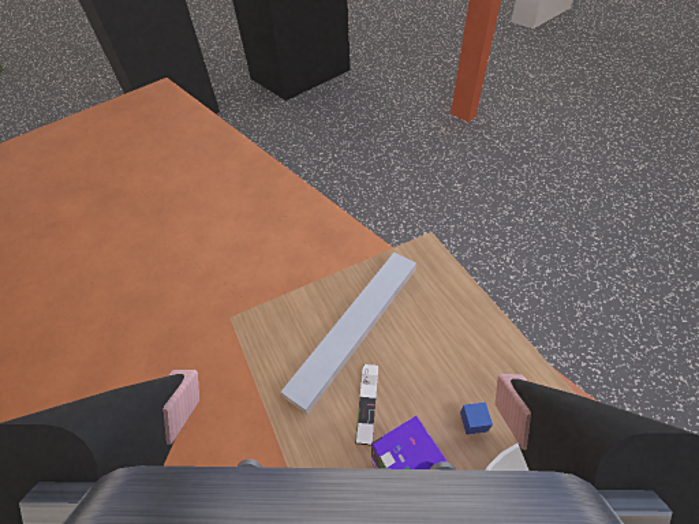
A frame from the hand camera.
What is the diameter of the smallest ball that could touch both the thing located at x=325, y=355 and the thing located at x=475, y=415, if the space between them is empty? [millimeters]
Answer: 129 millimetres
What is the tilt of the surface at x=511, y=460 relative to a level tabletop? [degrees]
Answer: 66°
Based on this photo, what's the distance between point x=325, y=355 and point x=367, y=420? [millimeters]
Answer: 82 millimetres
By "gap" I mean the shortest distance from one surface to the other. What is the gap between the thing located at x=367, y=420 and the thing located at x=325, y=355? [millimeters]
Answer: 18 millimetres
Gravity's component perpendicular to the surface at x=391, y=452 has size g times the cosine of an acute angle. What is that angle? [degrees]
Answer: 0°
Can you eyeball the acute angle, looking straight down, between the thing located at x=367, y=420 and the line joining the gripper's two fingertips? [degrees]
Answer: 84°
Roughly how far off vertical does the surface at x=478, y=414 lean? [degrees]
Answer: 90°
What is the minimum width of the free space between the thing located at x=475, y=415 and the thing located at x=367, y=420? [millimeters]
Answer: 87 millimetres
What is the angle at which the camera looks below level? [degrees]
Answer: 51°
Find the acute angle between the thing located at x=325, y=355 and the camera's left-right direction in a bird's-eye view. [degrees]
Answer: 55°
